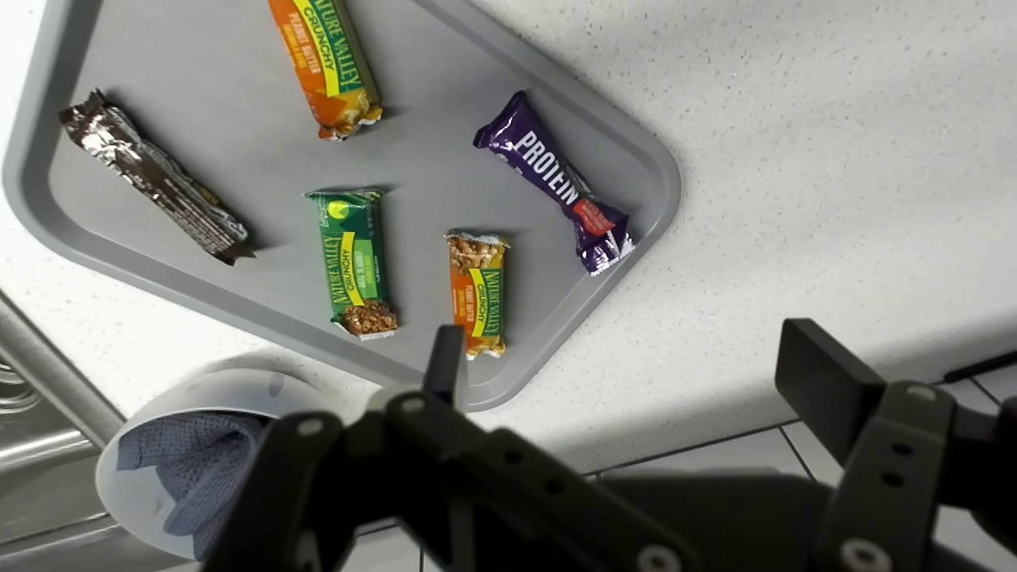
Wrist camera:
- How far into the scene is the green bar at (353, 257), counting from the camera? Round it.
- The depth is 43 cm.
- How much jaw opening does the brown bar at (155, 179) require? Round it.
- Close to 3 cm.
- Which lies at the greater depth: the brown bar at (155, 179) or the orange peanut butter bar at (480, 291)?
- The orange peanut butter bar is more distant.
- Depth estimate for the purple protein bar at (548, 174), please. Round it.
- Depth: 40 cm.
